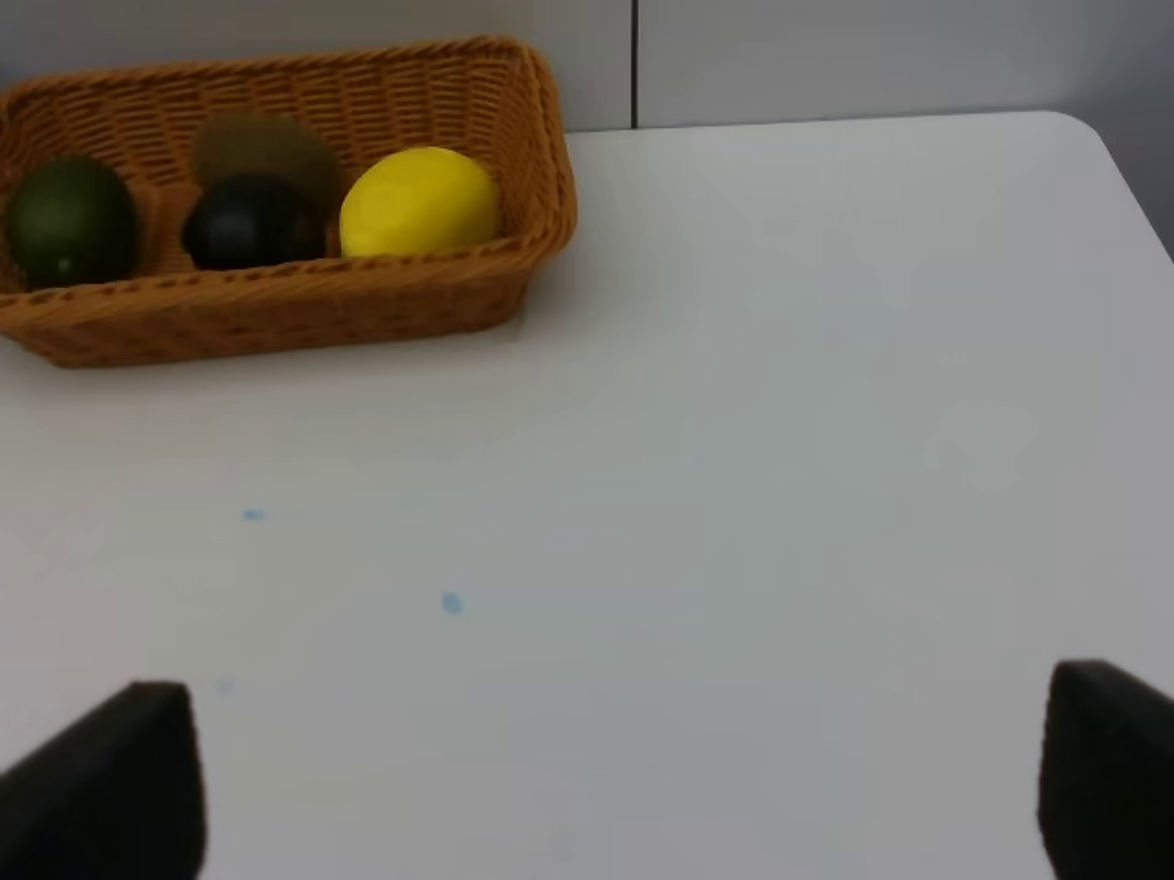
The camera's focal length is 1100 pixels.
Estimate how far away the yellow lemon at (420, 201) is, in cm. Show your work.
Physical span ≈ 7.4 cm
Opposite edges: (344, 204), (498, 199)
Span in the image = √((498 - 344)² + (204 - 199)²) = 154 px
Distance from the camera = focal length · physical span / span in the image = 1100 · 7.4 / 154 = 52.9 cm
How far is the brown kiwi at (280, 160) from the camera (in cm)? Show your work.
Physical span ≈ 8.7 cm
Opposite edges: (192, 138), (345, 177)
Span in the image = √((345 - 192)² + (177 - 138)²) = 158 px
Distance from the camera = focal length · physical span / span in the image = 1100 · 8.7 / 158 = 60.6 cm
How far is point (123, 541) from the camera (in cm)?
48.0
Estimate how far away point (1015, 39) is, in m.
0.632
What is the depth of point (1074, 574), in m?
0.447
